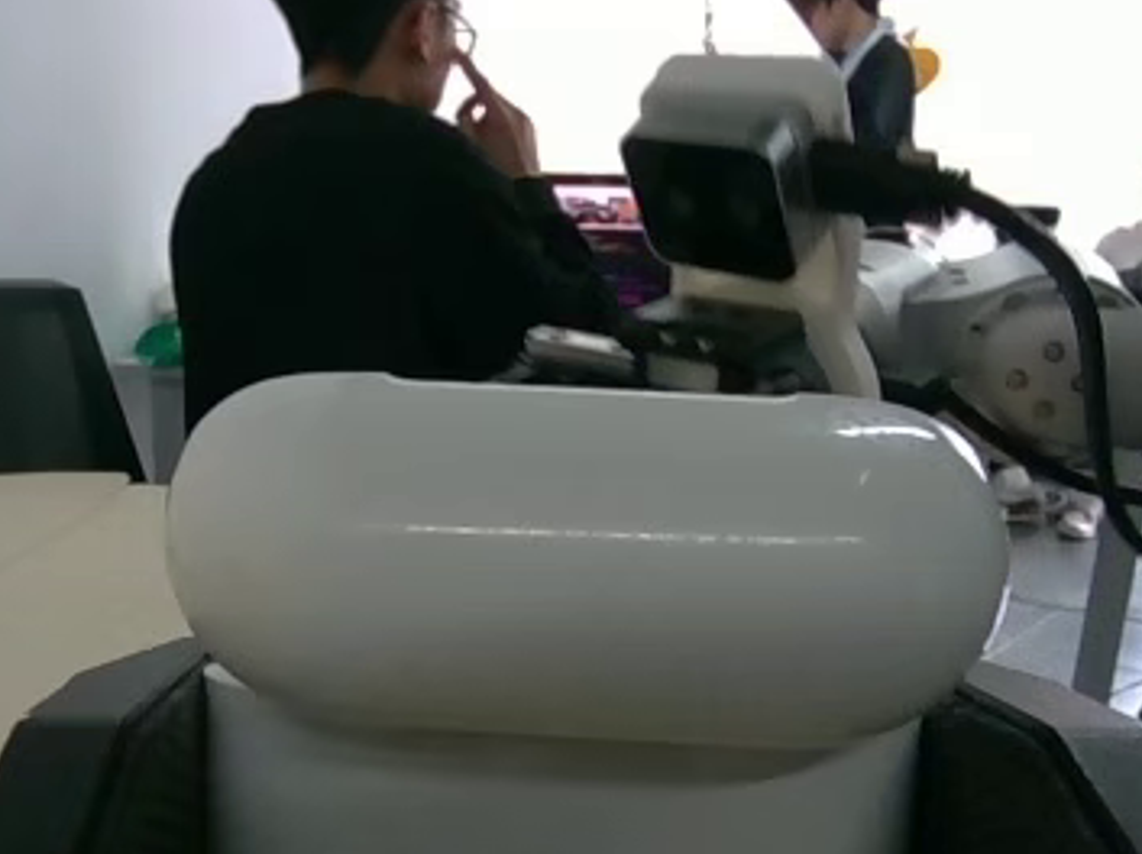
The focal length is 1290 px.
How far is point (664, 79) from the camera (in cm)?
26.5
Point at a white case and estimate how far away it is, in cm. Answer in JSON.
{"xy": [571, 765], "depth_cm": 8.4}
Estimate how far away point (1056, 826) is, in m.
0.073
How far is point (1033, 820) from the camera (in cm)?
7.5
